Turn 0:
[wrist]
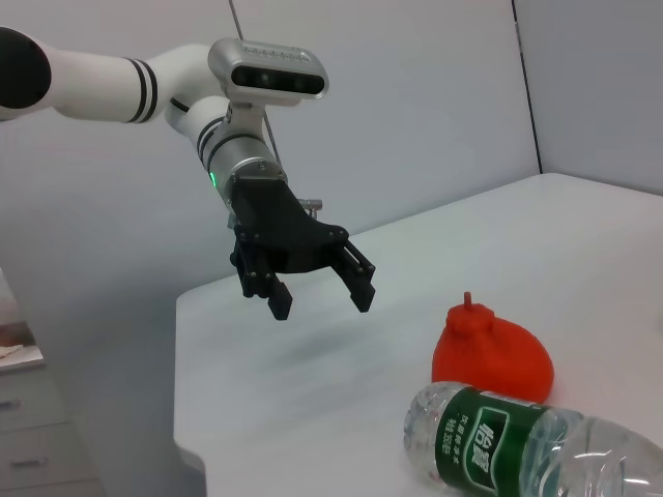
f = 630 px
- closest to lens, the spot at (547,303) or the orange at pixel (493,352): the orange at pixel (493,352)
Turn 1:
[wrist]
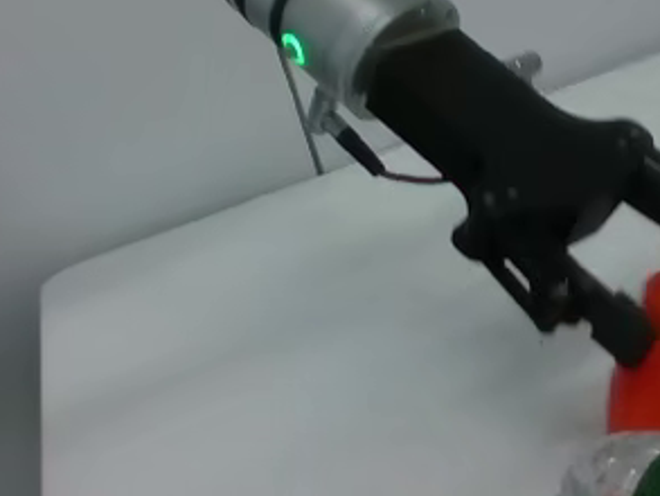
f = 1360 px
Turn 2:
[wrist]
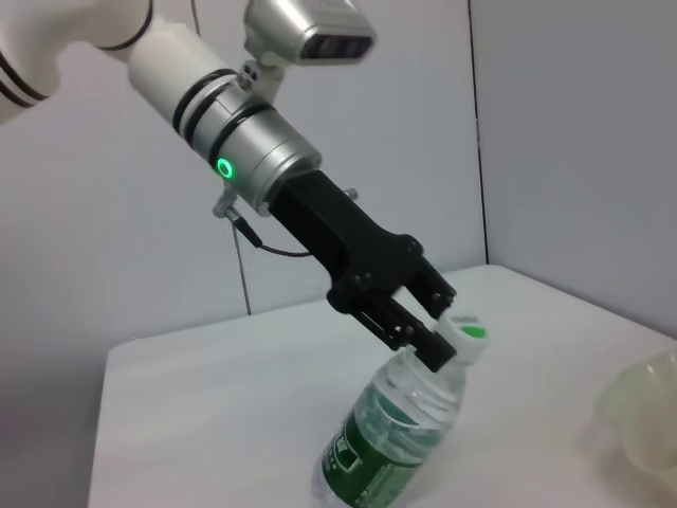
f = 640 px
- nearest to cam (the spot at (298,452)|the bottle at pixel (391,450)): the bottle at pixel (391,450)
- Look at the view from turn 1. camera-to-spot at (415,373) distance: 61.9cm
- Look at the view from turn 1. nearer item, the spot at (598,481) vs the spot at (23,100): the spot at (598,481)
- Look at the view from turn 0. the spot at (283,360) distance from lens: 62.2cm
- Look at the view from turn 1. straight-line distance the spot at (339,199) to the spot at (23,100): 21.3cm
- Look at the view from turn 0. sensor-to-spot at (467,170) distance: 98.3cm
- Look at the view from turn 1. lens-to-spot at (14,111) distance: 89.3cm
